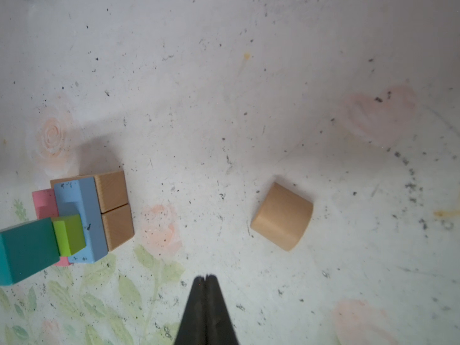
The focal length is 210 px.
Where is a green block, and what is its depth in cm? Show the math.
Location: (66, 224)
Edges: (65, 216), (74, 253)
Apparent span = √((74 − 65)² + (253 − 216)²) = 38 px
Physical span ≈ 2.6 cm
Depth = focal length × physical span ÷ apparent span = 210 × 2.6 ÷ 38 = 14.4 cm
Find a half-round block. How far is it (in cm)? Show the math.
Location: (283, 216)
Edges: (270, 240), (296, 194)
Apparent span = √((296 − 270)² + (240 − 194)²) = 53 px
Physical span ≈ 3.3 cm
Depth = focal length × physical span ÷ apparent span = 210 × 3.3 ÷ 53 = 13.1 cm
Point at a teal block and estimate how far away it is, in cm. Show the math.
Location: (18, 251)
Edges: (12, 226), (26, 277)
Apparent span = √((26 − 12)² + (277 − 226)²) = 53 px
Physical span ≈ 3.1 cm
Depth = focal length × physical span ÷ apparent span = 210 × 3.1 ÷ 53 = 12.3 cm
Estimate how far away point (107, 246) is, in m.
0.17
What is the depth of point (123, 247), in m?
0.21
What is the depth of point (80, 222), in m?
0.16
